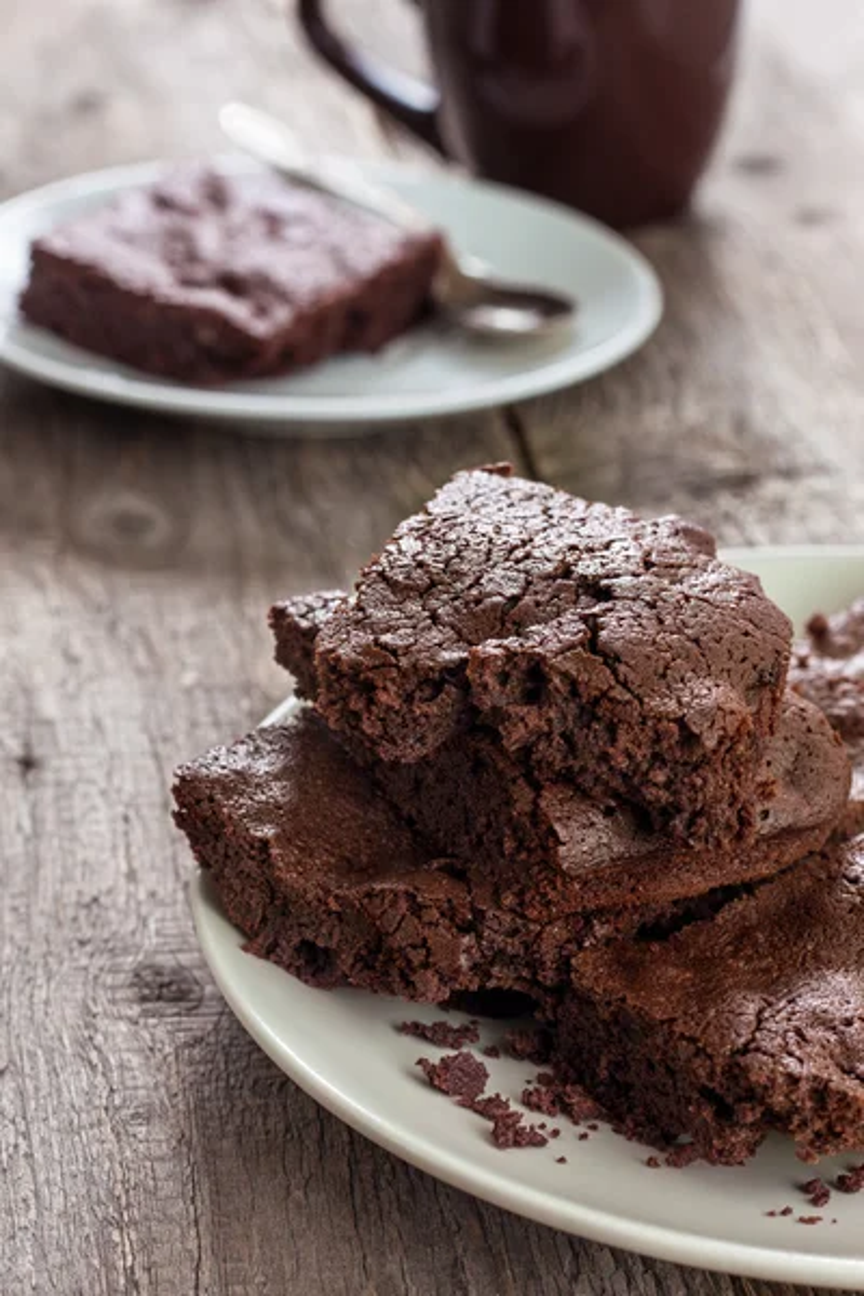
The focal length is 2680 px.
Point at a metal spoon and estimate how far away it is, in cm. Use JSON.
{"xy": [456, 268], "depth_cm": 65.9}
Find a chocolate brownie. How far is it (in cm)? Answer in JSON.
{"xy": [569, 821], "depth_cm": 38.9}
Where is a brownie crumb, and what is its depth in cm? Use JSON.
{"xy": [441, 1033], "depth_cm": 40.5}
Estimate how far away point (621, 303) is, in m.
0.643
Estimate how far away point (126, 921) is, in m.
0.461
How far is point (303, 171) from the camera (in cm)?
67.4
